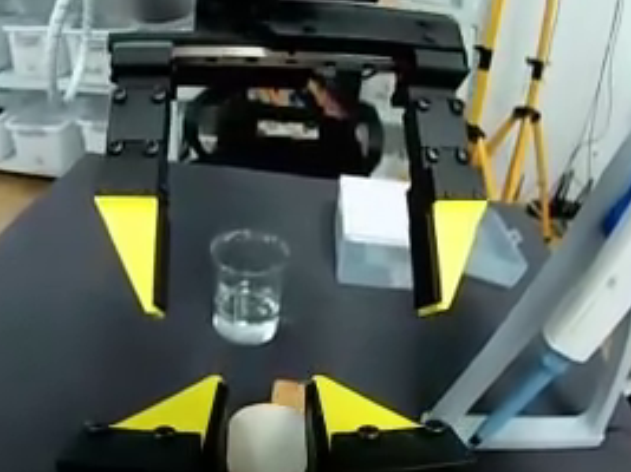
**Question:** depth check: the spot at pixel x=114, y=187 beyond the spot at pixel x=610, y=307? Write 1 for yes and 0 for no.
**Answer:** 0

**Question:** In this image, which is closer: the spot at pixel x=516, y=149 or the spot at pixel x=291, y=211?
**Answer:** spot at pixel x=291, y=211

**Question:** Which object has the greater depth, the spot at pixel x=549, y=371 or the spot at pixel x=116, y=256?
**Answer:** spot at pixel x=116, y=256

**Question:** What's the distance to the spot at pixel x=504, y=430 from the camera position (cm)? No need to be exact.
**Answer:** 35

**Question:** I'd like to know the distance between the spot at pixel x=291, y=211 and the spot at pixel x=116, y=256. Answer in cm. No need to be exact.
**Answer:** 23

